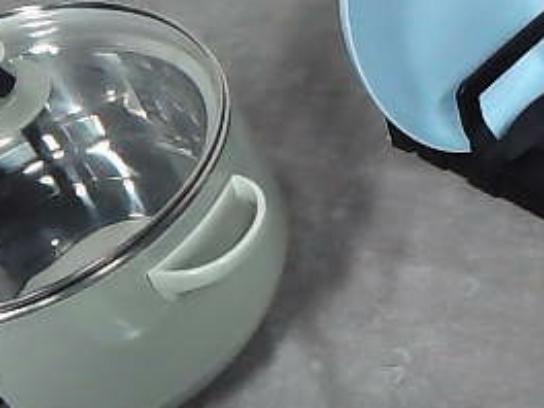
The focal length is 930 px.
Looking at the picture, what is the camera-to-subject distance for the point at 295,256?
1.998 feet

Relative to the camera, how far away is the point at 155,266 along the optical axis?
0.466m

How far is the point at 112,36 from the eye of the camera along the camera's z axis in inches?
23.21

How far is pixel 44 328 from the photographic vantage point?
18.08 inches

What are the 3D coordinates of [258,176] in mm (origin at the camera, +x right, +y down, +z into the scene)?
(-7, -16, 532)

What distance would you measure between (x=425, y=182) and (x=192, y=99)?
0.556 ft

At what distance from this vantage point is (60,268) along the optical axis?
622 mm

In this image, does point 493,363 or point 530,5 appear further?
point 530,5

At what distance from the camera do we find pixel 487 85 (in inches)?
22.58

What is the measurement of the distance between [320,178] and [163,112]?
12.1cm

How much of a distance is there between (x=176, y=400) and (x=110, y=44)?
0.220m

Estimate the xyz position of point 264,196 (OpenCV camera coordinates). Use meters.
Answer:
(-0.004, -0.004, 0.535)

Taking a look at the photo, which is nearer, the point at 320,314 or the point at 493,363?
the point at 493,363

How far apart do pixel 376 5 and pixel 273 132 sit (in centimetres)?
16.6

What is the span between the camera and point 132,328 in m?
0.476

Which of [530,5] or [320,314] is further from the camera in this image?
[530,5]

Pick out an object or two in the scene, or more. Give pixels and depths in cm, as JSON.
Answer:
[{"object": "table", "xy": [421, 330], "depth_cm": 54.2}]

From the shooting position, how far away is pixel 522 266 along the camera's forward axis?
1.815 ft
